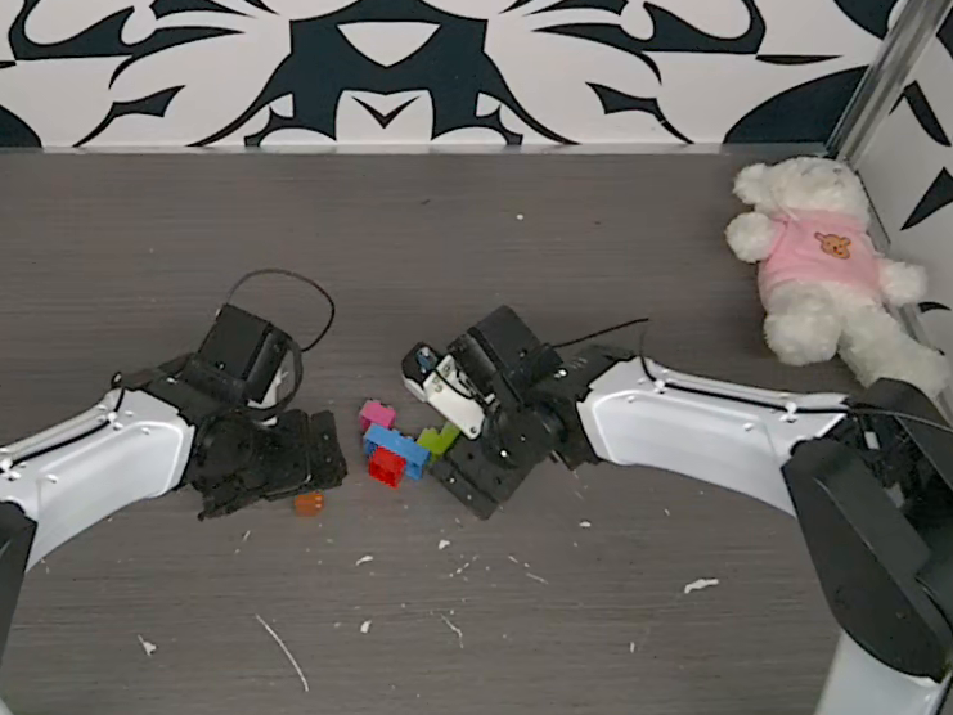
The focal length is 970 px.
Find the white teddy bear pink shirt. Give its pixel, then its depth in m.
(831, 287), 1.002 m
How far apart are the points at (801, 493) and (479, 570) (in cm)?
44.1
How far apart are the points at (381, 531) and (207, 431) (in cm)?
32.1
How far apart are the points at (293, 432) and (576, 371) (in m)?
0.252
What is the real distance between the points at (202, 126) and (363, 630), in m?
0.651
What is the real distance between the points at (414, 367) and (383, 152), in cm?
44.8
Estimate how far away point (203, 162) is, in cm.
124.9
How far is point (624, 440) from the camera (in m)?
0.649
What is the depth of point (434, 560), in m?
0.902
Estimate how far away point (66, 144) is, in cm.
125.7
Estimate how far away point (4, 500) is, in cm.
49.0
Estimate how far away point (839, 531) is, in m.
0.489
